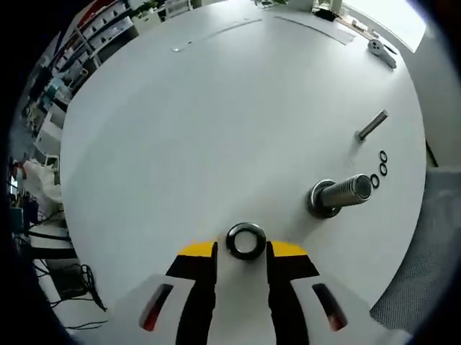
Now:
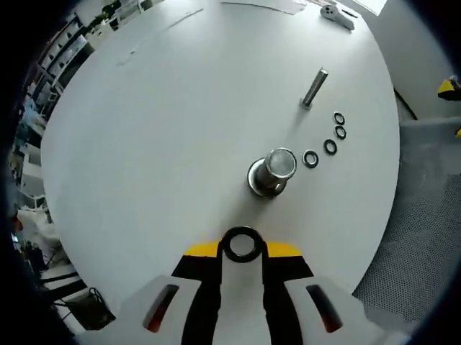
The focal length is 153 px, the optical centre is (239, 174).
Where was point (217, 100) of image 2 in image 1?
[285, 114]
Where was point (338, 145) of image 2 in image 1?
[380, 181]
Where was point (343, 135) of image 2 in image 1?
[384, 172]
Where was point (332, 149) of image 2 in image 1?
[376, 184]
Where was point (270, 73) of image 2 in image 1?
[332, 101]
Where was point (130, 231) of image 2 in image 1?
[158, 226]
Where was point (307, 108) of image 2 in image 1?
[360, 142]
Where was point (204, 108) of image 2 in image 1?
[272, 118]
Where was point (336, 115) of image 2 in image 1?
[381, 152]
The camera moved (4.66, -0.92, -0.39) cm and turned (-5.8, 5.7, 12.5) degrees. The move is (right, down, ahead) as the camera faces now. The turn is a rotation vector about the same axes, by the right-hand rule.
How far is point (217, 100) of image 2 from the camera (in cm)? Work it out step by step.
Match in image 1: (285, 114)
Lens distortion: too large to triangulate
Depth ≈ 16.7 cm
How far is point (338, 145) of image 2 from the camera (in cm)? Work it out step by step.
Match in image 1: (380, 181)
Lens distortion: too large to triangulate
Depth ≈ 15.6 cm
